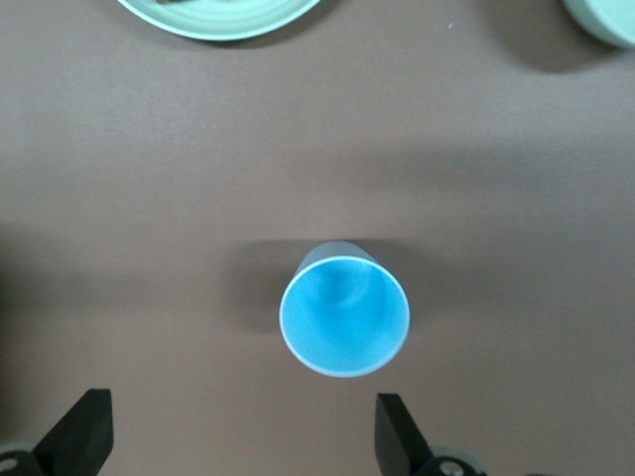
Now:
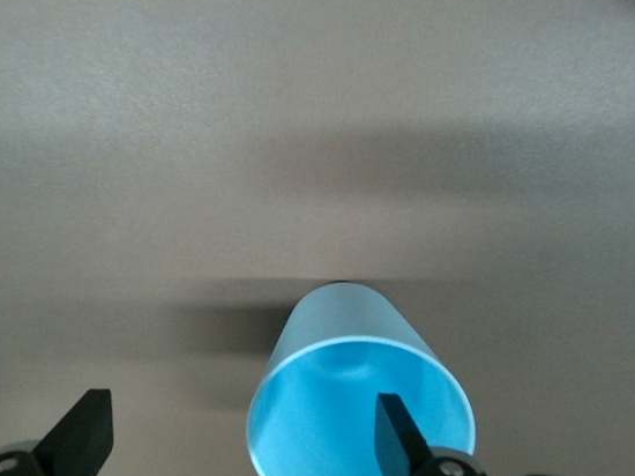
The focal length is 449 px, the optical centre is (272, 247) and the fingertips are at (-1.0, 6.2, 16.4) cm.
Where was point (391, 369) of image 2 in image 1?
[369, 297]
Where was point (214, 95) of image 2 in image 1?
[251, 121]
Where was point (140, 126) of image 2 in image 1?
[203, 140]
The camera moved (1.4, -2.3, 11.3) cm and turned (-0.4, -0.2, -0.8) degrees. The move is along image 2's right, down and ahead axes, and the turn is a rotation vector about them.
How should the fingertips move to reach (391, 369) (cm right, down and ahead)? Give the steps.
In image 1: (369, 297)
Lens distortion: small
Without the rotation = (369, 297) rotated by (0.4, 0.2, 0.8) degrees = (370, 295)
Shift in y = 295 - 369 = -74 px
Pixels from centre = 295 - 247 = 48 px
Depth = (focal length · move down - pixels from centre · move ahead) / shift = (449 · (-2.3) - 48 · 11.3) / (-74) = (-1032.7 - 542.4) / (-74) = -1575.1 / (-74) = 21.3 cm
Right of the camera = (x - centre x) · depth / focal length = (391 - 272) · 21.3 / 449 = 5.6 cm
Down from the camera = (y - centre y) · depth / focal length = (369 - 247) · 21.3 / 449 = 5.8 cm
Offset = (right, down, depth) - fingertips = (5.6, 5.8, 21.3) - (-1.0, 6.2, 16.4) = (6.6, -0.4, 4.9) cm
Is that point where the fingertips would close? no
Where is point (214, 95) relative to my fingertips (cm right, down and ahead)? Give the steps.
In image 1: (251, 121)
Lens distortion: small
Without the rotation = (251, 121) rotated by (0.4, 0.2, 0.8) degrees = (254, 117)
Shift in x = 254 - 214 = 40 px
Pixels from centre = 254 - 272 = -18 px
Depth = (focal length · move right - pixels from centre · move ahead) / shift = (449 · 1.4 - (-18) · 11.3) / 40 = (628.6 - (-203.4)) / 40 = 832 / 40 = 20.8 cm
Right of the camera = (x - centre x) · depth / focal length = (214 - 272) · 20.8 / 449 = -2.7 cm
Down from the camera = (y - centre y) · depth / focal length = (95 - 247) · 20.8 / 449 = -7.0 cm
Offset = (right, down, depth) - fingertips = (-2.7, -7.0, 20.8) - (-1.0, 6.2, 16.4) = (-1.7, -13.2, 4.4) cm
Is that point where the fingertips would close? no
